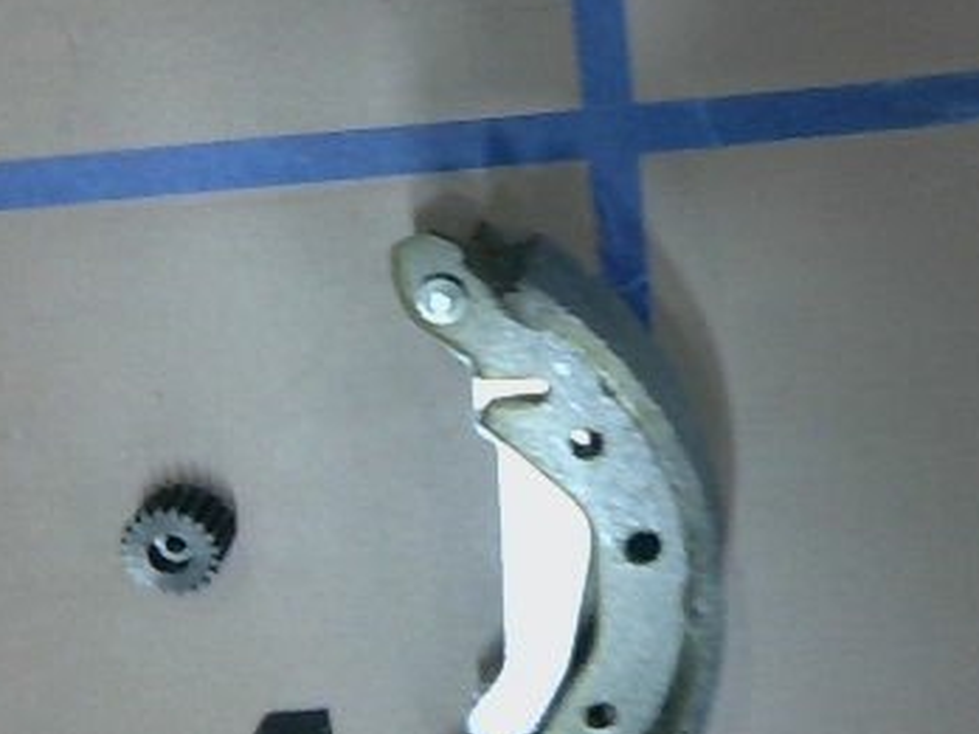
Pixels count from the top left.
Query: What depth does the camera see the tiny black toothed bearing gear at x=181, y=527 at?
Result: 0.27 m or so.
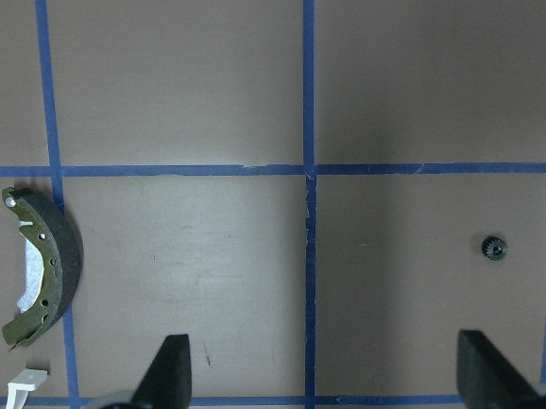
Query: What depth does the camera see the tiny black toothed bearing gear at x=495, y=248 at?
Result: 0.42 m or so.
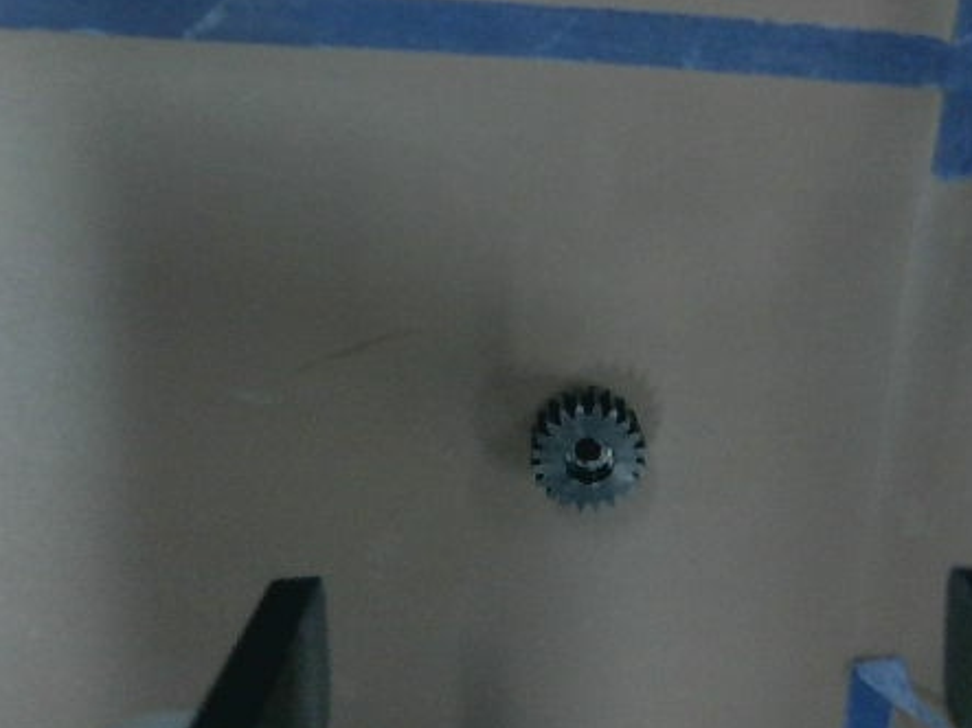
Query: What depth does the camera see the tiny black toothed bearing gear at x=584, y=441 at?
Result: 0.19 m or so.
